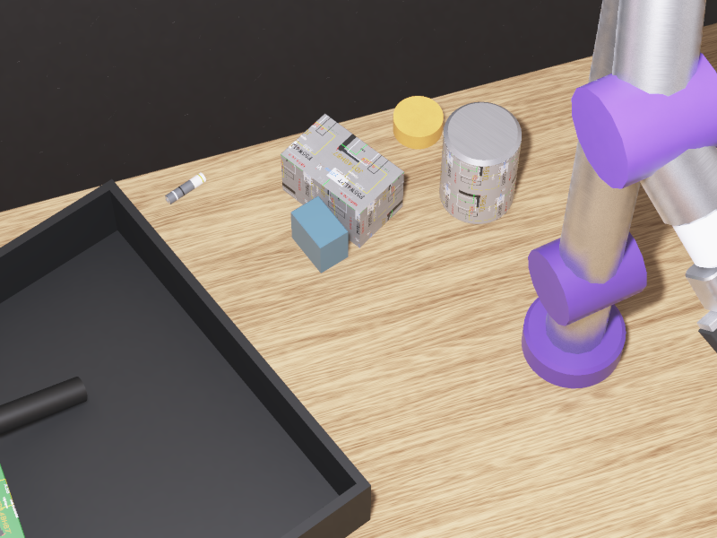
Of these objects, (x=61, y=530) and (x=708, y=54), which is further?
(x=708, y=54)

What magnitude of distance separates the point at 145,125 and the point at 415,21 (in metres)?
0.36

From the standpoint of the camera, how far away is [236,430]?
174.4cm

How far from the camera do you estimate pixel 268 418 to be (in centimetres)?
175.0

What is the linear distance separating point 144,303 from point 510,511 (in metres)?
0.40

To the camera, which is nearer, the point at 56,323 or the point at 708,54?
the point at 56,323

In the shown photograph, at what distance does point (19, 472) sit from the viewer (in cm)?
172.2

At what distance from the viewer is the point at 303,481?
1718 millimetres

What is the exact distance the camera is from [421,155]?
1904 mm

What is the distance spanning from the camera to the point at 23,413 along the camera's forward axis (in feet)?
5.62

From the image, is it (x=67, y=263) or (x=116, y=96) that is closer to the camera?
(x=67, y=263)

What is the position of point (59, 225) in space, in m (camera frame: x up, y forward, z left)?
(0.041, 1.781, 0.281)

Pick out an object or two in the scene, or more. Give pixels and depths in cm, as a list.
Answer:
- can (479,162): 176.9 cm
- block (319,234): 179.9 cm

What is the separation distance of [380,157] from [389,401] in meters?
0.24

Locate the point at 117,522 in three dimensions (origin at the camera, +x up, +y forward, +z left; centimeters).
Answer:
(-22.7, 169.7, 21.6)

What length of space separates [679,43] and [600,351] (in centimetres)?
58.1

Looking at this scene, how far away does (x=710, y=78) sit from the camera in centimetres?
123.2

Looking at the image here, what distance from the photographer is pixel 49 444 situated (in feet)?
5.70
